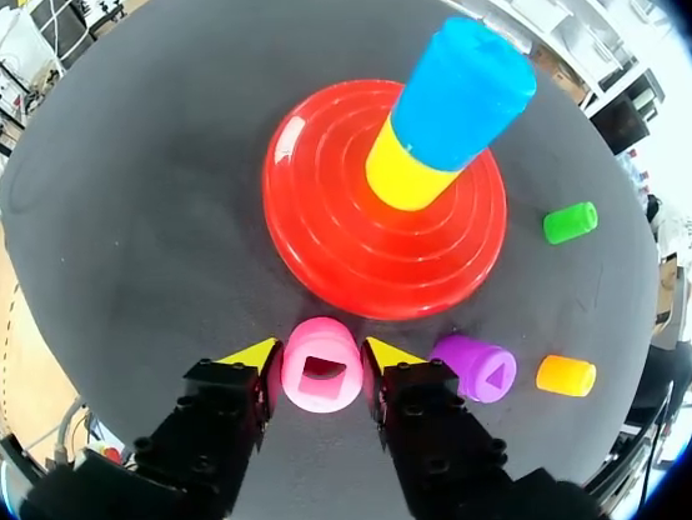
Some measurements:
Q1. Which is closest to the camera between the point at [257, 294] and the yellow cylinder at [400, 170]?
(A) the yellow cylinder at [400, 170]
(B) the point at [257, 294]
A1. (A)

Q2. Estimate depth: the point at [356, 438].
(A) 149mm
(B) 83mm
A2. (A)

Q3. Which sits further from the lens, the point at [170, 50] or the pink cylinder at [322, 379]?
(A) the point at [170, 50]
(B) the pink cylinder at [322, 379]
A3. (A)

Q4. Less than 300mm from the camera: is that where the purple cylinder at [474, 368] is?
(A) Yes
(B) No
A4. (A)

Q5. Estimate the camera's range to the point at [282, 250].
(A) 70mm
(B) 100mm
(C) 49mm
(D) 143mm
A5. (D)

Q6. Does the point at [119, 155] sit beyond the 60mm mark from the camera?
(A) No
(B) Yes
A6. (B)

